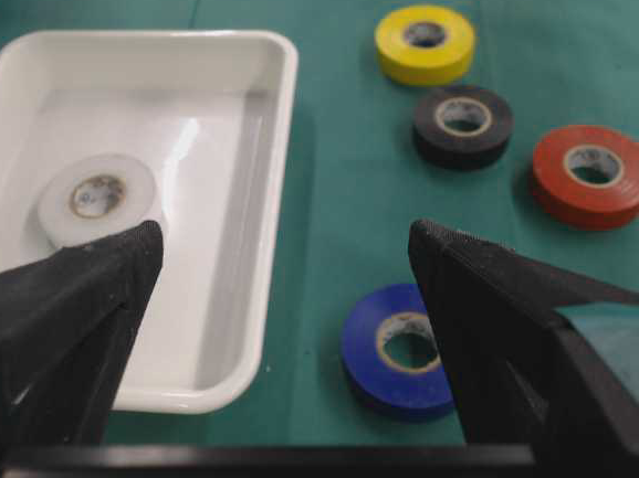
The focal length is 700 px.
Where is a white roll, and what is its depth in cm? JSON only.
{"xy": [102, 195], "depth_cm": 46.1}
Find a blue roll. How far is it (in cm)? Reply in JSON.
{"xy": [409, 394], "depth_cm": 36.0}
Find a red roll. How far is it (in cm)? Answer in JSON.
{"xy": [586, 166], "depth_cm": 47.0}
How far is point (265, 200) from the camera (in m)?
0.42
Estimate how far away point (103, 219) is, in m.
0.44
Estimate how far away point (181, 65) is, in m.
0.54
